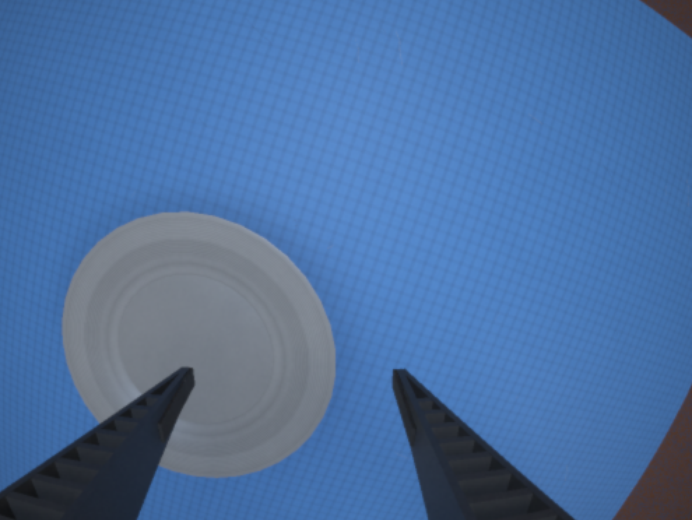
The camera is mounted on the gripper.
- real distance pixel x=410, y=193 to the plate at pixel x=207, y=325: 16.9 cm.
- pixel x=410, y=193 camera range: 29.7 cm.
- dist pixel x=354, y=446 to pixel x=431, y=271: 15.1 cm.
